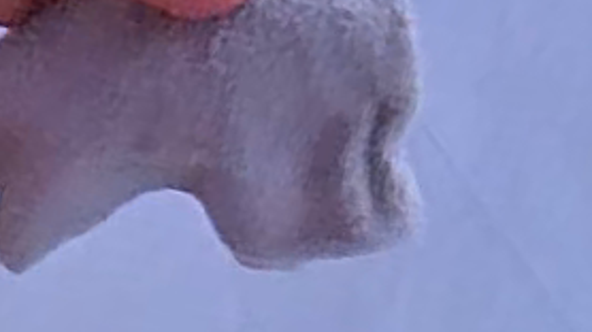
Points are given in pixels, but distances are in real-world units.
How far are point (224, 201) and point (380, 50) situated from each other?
7.5 centimetres

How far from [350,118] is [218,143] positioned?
1.82 inches

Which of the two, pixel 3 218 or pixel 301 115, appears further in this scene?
pixel 3 218

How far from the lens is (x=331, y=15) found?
16.04 inches

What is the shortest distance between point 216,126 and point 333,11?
0.06 m

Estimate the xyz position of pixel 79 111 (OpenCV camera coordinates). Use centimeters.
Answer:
(-7.6, -1.9, 42.3)

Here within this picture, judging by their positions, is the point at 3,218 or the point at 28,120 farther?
the point at 3,218

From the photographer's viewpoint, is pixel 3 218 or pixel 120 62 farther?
pixel 3 218

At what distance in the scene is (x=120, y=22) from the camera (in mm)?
406

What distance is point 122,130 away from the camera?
42.2 centimetres

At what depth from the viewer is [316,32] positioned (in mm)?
408

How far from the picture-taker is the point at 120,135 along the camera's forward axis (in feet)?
1.39

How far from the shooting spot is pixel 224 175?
0.42 m

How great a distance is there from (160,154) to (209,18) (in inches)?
2.03

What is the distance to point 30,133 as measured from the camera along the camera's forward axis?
1.419 ft

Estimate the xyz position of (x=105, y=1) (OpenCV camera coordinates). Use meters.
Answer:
(-0.063, -0.055, 0.404)

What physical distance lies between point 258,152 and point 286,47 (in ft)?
0.12

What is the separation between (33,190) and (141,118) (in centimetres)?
6.6

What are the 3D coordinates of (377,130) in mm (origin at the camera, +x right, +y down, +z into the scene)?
(28, -12, 426)

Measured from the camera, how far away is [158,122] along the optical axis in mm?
417

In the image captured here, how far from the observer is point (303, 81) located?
1.355 ft
